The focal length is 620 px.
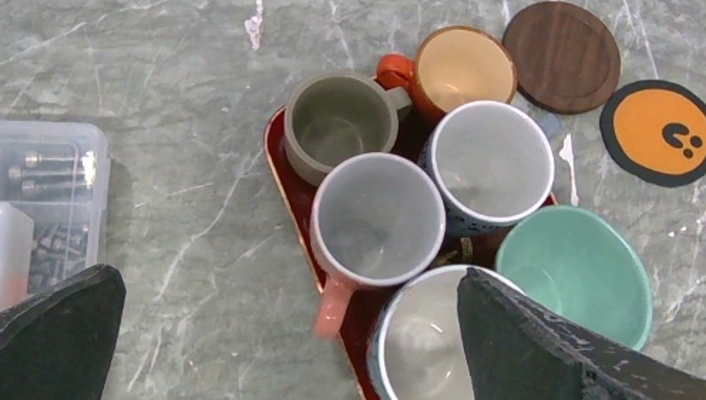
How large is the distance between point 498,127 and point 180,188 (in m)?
0.201

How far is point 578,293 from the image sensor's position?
1.293 feet

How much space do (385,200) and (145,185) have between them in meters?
0.157

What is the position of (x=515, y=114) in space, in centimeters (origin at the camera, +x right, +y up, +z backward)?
(8.9, 4.7, -34.4)

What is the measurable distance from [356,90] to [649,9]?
10.51 inches

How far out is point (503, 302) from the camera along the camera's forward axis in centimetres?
11.9

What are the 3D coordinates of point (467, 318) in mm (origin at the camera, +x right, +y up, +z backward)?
(26, -27, -142)

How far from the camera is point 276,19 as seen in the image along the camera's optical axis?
17.20 inches

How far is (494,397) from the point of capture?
0.394ft

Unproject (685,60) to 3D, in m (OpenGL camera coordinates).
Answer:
(0.252, 0.106, -0.484)

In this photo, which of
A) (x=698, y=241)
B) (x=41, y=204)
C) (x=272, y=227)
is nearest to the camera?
(x=41, y=204)

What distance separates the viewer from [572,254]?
1.260ft

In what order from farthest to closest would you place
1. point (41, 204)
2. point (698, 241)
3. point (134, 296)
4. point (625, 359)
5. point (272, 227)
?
point (698, 241) → point (272, 227) → point (134, 296) → point (41, 204) → point (625, 359)

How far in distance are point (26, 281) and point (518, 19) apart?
14.74 inches

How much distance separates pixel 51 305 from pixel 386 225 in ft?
0.904

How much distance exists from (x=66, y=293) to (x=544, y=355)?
3.42 inches

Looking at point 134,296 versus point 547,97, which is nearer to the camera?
point 134,296

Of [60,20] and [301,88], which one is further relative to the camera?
[60,20]

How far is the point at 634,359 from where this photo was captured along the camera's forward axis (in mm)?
93

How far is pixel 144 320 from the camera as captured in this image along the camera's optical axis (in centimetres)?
36.8

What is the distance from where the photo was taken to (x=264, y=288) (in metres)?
0.385

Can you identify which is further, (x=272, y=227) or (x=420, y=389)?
(x=272, y=227)

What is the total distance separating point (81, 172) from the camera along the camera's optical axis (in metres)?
0.349
